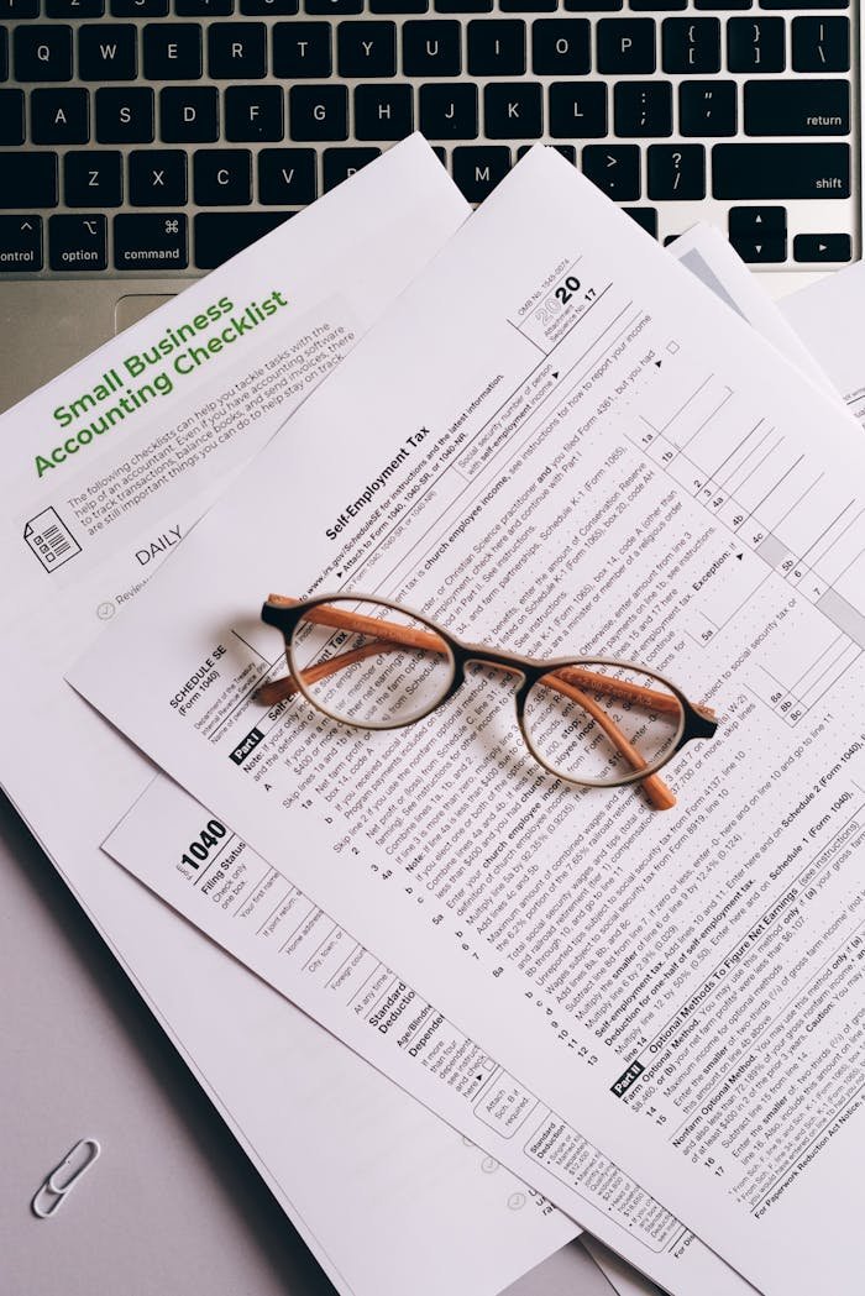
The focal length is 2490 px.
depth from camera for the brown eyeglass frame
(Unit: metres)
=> 0.725 metres
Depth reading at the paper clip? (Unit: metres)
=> 0.744 metres
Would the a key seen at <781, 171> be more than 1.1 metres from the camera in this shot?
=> no
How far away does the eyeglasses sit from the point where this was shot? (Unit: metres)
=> 0.734 metres
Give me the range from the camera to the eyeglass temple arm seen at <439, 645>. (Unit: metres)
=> 0.730 metres
